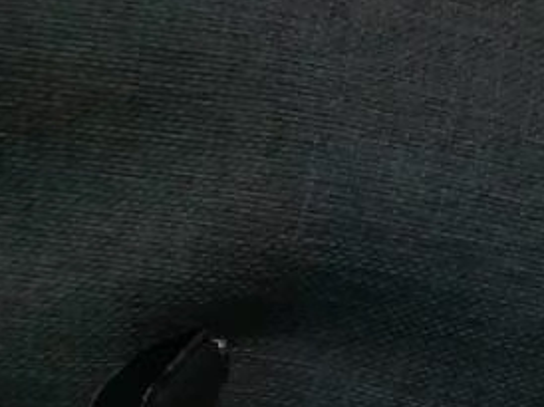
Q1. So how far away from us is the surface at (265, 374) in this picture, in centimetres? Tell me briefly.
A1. The camera sees the surface at (265, 374) at a depth of 11.2 centimetres.

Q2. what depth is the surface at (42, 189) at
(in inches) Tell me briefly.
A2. The camera is separated from the surface at (42, 189) by 4.4 inches.

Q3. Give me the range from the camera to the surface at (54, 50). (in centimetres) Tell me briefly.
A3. The surface at (54, 50) sits 11.1 centimetres from the camera.

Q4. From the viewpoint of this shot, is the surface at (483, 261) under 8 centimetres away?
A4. no

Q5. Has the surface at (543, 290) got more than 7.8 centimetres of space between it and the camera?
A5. yes

